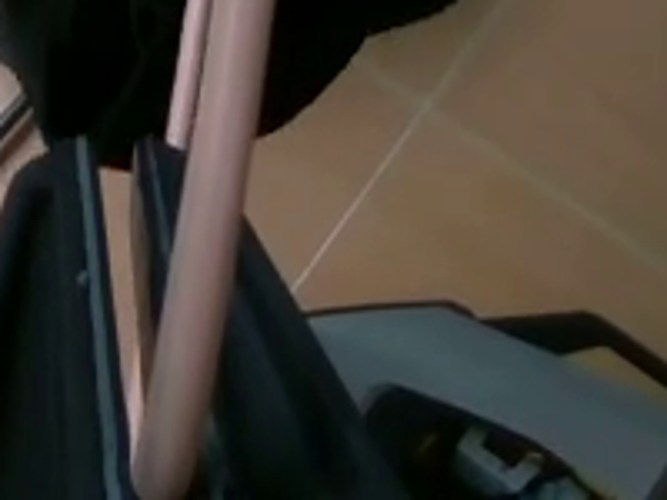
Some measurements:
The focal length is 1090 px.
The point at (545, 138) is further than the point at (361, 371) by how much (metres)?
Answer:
Depth difference is 0.38 m.
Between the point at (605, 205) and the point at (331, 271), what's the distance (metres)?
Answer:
Looks like 0.31 m.
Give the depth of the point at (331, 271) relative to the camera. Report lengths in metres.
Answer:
1.21 m from the camera.
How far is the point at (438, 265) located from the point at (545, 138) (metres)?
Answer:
Approximately 0.20 m.
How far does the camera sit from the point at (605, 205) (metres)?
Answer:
About 1.30 m from the camera.
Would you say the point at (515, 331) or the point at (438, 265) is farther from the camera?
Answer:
I'd go with the point at (438, 265).
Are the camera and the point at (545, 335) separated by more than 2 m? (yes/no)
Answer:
No
